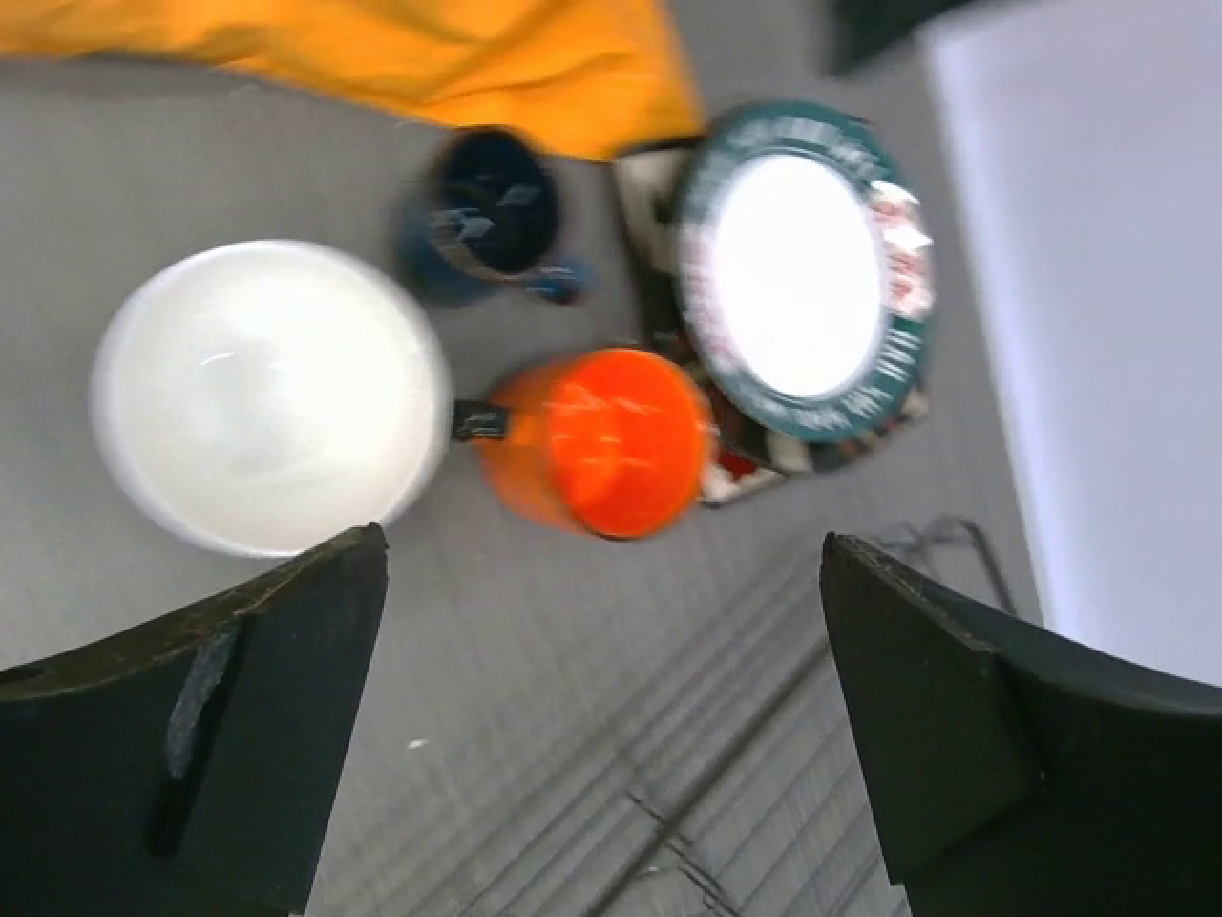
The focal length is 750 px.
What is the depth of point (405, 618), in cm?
36.5
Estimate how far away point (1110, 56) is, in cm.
49.6
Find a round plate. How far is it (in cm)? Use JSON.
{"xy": [804, 243], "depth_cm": 45.8}
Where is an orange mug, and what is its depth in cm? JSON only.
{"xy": [596, 440], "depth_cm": 39.2}
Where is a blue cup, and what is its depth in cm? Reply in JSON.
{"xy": [482, 220], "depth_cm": 34.6}
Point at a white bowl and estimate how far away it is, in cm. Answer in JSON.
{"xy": [270, 400], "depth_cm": 31.6}
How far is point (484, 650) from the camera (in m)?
0.385
